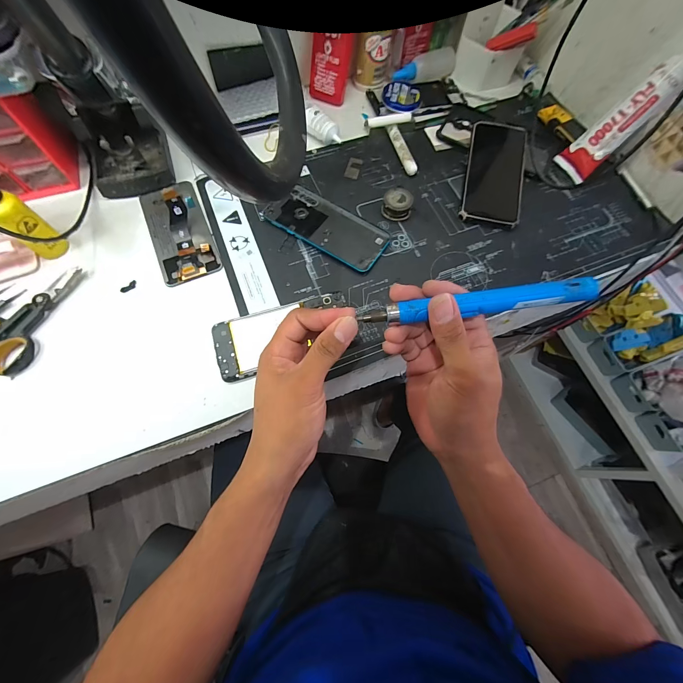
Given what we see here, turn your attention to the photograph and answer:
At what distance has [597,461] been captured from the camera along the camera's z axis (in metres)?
1.056

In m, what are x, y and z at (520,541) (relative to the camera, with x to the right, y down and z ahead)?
(0.149, 0.167, 0.263)

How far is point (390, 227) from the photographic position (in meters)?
0.433

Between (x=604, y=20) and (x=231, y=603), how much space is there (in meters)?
0.862

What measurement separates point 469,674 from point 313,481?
12.70 inches

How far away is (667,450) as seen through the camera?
0.789 meters

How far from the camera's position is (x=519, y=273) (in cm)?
41.8

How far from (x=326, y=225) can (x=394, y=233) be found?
0.093m

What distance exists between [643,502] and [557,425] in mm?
288

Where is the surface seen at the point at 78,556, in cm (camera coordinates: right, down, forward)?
(-74.3, 60.9, 87.1)

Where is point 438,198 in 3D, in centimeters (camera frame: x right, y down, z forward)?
(13.8, -20.4, 45.8)

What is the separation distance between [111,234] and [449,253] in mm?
445

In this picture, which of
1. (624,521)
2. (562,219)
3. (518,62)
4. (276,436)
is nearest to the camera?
(276,436)

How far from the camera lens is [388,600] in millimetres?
298

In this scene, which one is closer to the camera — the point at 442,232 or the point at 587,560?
the point at 587,560

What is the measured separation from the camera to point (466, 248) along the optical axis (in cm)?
42.8

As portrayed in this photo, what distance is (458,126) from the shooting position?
0.510 m

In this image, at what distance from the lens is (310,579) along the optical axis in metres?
0.334

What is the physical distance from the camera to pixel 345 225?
1.409ft

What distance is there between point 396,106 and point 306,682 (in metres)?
0.686

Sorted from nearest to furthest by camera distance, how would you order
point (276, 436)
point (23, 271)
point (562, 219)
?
point (276, 436), point (23, 271), point (562, 219)

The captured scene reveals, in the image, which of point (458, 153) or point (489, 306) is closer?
point (489, 306)

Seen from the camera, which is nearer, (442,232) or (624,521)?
(442,232)
